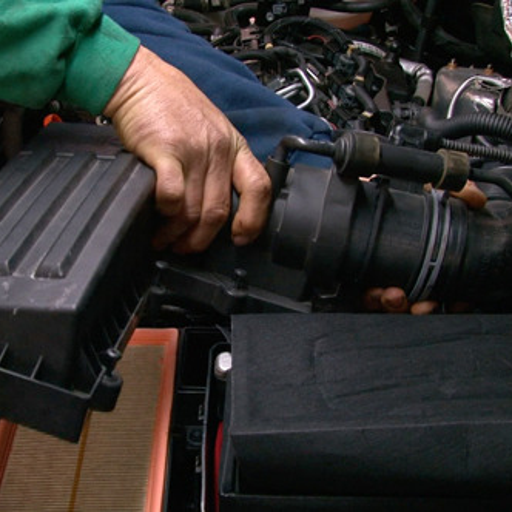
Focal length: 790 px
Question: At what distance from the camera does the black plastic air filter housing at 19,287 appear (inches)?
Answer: Looks like 22 in.

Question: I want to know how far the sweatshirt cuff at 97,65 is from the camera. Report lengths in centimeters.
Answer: 68 cm, roughly.

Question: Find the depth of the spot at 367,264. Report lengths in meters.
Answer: Its depth is about 0.66 m.

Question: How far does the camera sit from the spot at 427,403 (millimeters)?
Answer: Roughly 562 mm.

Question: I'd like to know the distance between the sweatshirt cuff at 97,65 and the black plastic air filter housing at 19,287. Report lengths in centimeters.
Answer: I get 22 cm.

